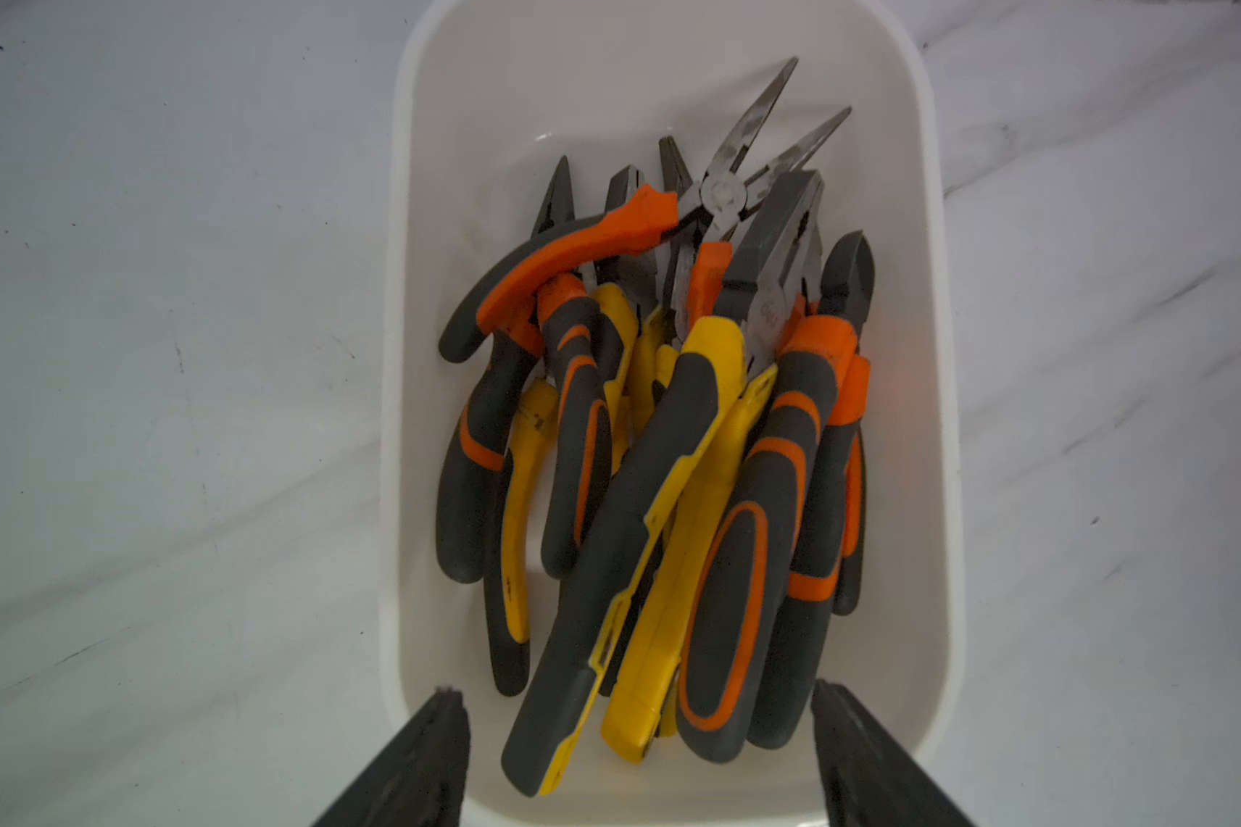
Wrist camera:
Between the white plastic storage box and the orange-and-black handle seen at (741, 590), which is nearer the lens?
orange-and-black handle
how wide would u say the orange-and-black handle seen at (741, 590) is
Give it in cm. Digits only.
2.0
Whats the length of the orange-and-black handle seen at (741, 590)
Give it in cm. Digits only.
11.8
